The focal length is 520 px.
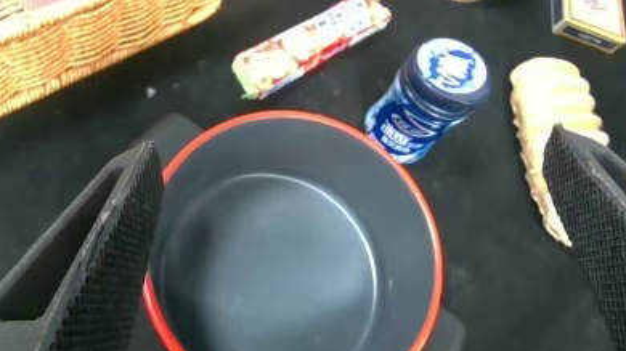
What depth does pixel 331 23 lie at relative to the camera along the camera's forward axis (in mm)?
363

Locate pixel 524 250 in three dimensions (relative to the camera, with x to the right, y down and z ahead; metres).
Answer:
(0.146, 0.052, 0.357)

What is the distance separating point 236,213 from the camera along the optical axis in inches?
12.09

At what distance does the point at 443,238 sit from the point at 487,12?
0.706ft

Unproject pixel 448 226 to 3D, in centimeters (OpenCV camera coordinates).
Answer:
(9.1, 3.4, 34.8)

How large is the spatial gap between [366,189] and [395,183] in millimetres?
25

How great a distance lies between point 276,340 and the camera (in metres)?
0.288

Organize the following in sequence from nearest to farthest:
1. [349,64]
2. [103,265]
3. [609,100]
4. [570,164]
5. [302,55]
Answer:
[103,265], [570,164], [302,55], [349,64], [609,100]

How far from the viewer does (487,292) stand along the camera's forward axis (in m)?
0.336

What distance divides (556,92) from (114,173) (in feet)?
1.161

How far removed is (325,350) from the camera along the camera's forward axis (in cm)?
29.4

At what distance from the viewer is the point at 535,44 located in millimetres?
442

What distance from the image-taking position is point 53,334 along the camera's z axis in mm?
72

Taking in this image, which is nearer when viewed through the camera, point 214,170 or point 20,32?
point 20,32

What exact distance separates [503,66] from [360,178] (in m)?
0.198

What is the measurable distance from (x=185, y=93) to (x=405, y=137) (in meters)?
0.143

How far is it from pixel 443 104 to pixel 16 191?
0.789 ft

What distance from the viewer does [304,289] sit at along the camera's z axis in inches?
11.94

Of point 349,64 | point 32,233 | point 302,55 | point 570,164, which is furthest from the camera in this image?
point 349,64

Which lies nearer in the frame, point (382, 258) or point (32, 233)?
point (32, 233)

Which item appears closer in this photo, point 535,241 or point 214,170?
point 214,170

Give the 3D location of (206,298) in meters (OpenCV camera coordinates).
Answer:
(-0.058, 0.068, 0.285)

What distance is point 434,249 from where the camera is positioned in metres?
0.260
